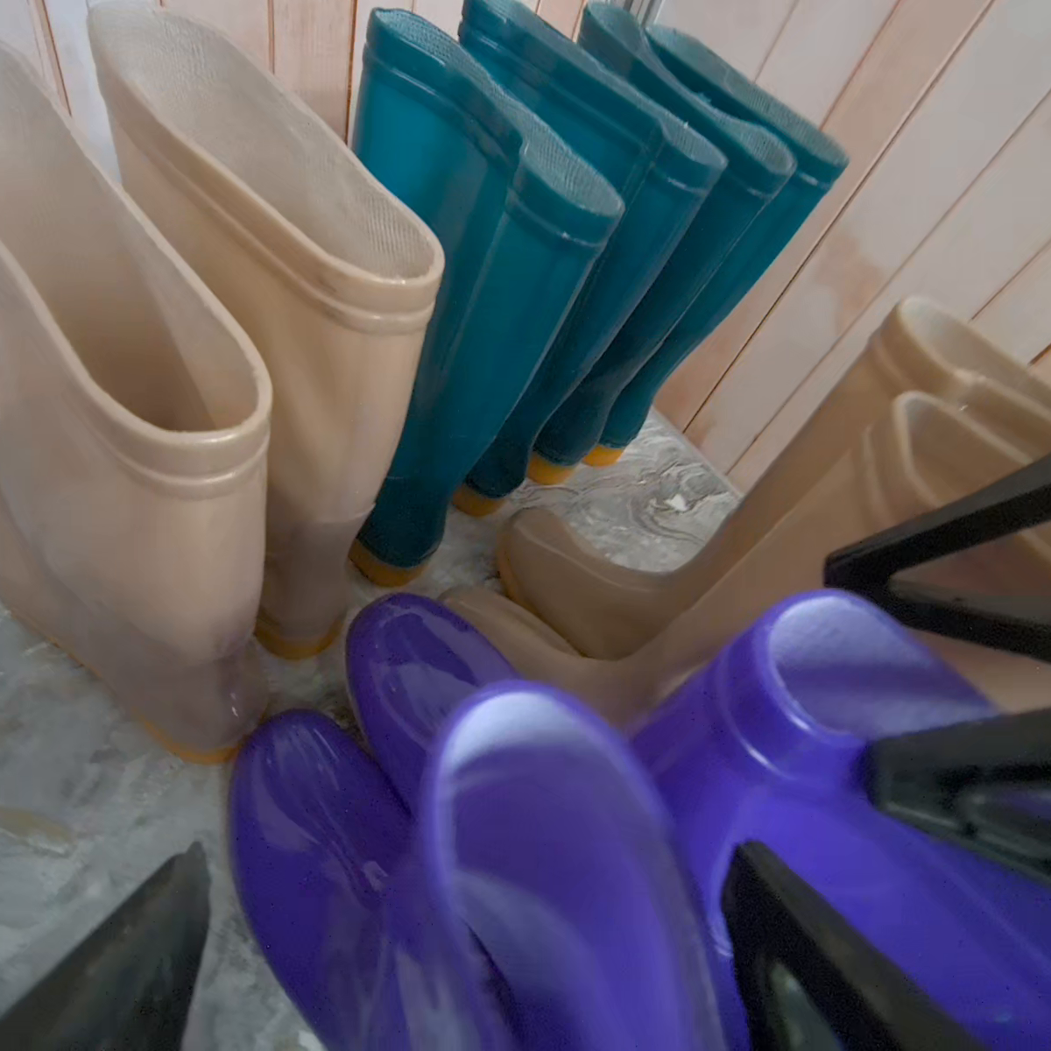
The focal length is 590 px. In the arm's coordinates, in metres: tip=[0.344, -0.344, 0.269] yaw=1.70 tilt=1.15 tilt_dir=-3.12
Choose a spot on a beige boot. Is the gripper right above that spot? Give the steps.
Beige boot: pixel (320, 260)
Spot straight below the gripper: (341, 981)
Gap right in the image ≈ -0.044 m
Gap up in the image ≈ 0.133 m
Image right, in the arm's axes = (cos(yaw), sin(yaw)) = (cos(1.70), sin(1.70)) = (-0.129, 0.992)
Image up, in the arm's axes = (-sin(yaw), cos(yaw)) = (-0.992, -0.129)
Move = gap right * image right + gap up * image up = -0.044 * (-0.129, 0.992) + 0.133 * (-0.992, -0.129) = (-0.126, -0.061) m
New position = tip + move = (0.344, -0.344) + (-0.126, -0.061) = (0.218, -0.405) m
Distance to move = sqrt((-0.126)^2 + (-0.061)^2) = 0.140 m
Lined up (within 0.02 m)? 0.140 >= 0.02, so no
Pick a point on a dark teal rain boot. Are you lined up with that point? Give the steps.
Dark teal rain boot: pixel (518, 206)
Spot straight below the gripper: (341, 981)
Gap right in the image ≈ 0.020 m
Gap up in the image ≈ 0.219 m
Image right, in the arm's axes = (cos(yaw), sin(yaw)) = (cos(1.70), sin(1.70)) = (-0.129, 0.992)
Image up, in the arm's axes = (-sin(yaw), cos(yaw)) = (-0.992, -0.129)
Move = gap right * image right + gap up * image up = 0.020 * (-0.129, 0.992) + 0.219 * (-0.992, -0.129) = (-0.220, -0.008) m
New position = tip + move = (0.344, -0.344) + (-0.220, -0.008) = (0.124, -0.352) m
Distance to move = sqrt((-0.220)^2 + (-0.008)^2) = 0.220 m
Lined up (within 0.02 m)? 0.220 >= 0.02, so no
